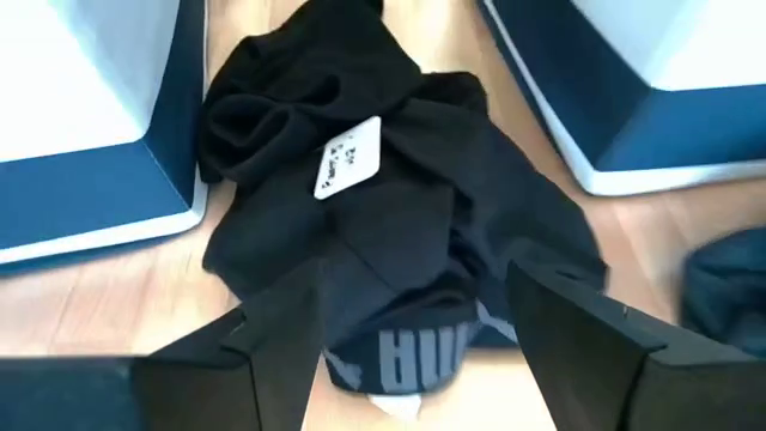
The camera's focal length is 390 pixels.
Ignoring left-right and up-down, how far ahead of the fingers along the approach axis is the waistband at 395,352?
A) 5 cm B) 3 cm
A

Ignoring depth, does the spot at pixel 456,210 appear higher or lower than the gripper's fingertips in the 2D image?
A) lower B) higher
B

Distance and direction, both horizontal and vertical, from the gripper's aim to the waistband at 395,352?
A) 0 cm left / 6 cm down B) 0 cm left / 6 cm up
A

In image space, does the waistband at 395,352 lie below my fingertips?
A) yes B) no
A

